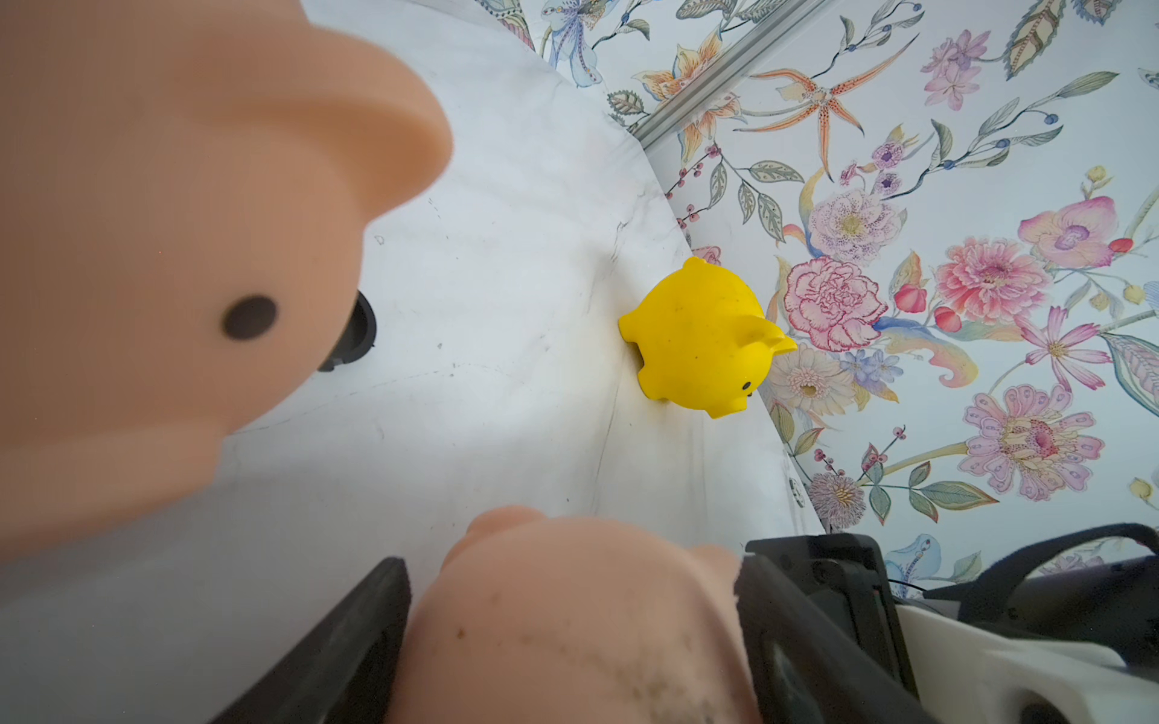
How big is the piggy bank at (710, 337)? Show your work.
Physical size ~ 10.9 cm
Opposite edges: (647, 396), (755, 297)
Size in the image = sqrt((755 - 647)**2 + (396 - 297)**2) = 147 px
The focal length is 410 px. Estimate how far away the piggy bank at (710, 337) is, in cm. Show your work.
Depth = focal length * physical size / size in the image = 410 * 10.9 / 147 = 30.4 cm
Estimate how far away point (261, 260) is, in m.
0.056
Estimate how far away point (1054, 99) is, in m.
0.526
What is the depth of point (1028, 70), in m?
0.535
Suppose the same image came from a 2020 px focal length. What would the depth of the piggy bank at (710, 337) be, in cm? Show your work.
Depth = focal length * physical size / size in the image = 2020 * 10.9 / 147 = 149.8 cm
